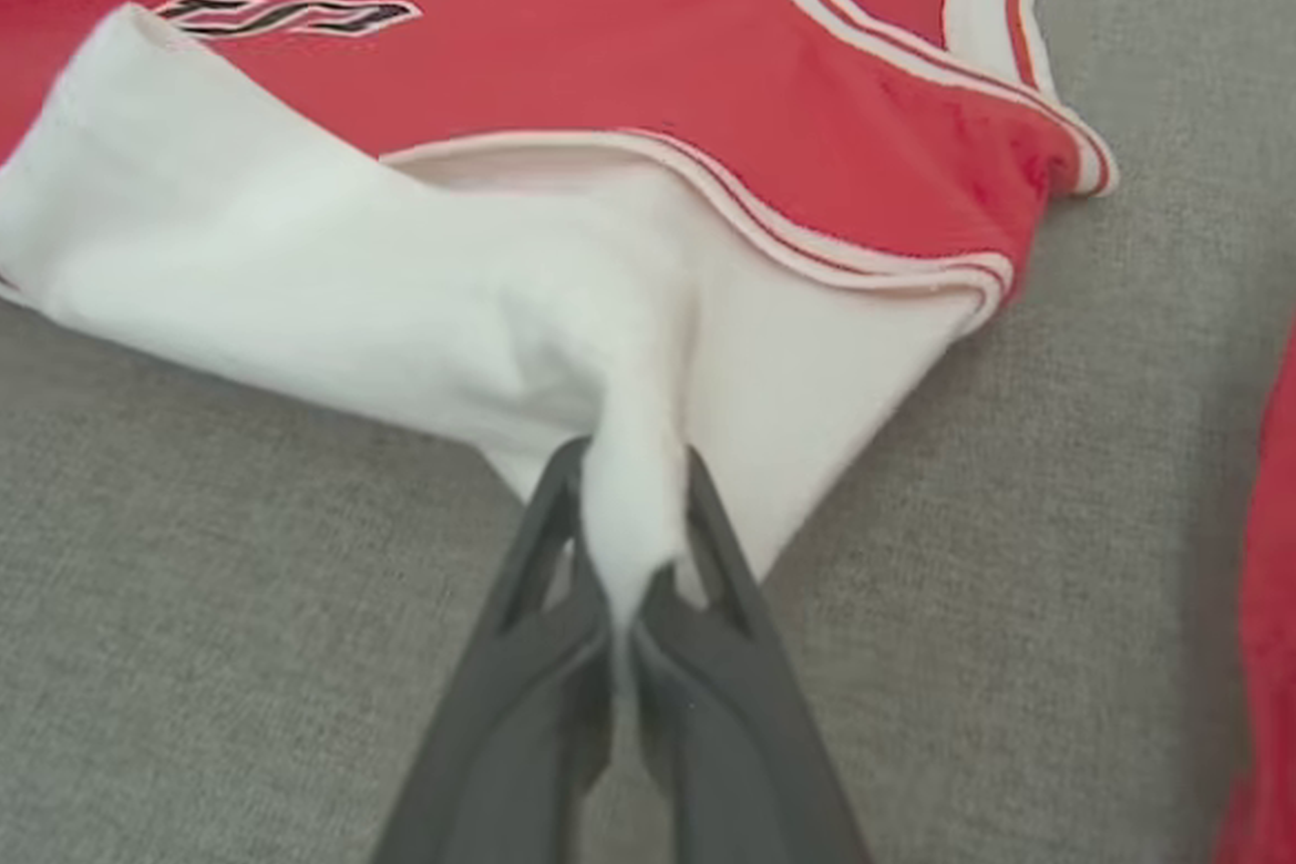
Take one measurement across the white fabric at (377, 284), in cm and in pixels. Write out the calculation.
Actual size ≈ 12.3 cm
Opposite edges: (23, 141), (840, 473)
Size in the image = √((840 − 23)² + (473 − 141)²) = 882 px
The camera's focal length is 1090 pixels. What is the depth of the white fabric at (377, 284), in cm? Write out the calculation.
Depth = focal length × actual size ÷ size in the image = 1090 × 12.3 ÷ 882 = 15.2 cm
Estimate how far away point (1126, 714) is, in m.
0.149
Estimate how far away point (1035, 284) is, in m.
0.194
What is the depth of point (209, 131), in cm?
14.6
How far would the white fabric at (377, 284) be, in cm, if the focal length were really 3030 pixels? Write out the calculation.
Depth = focal length × actual size ÷ size in the image = 3030 × 12.3 ÷ 882 = 42.3 cm
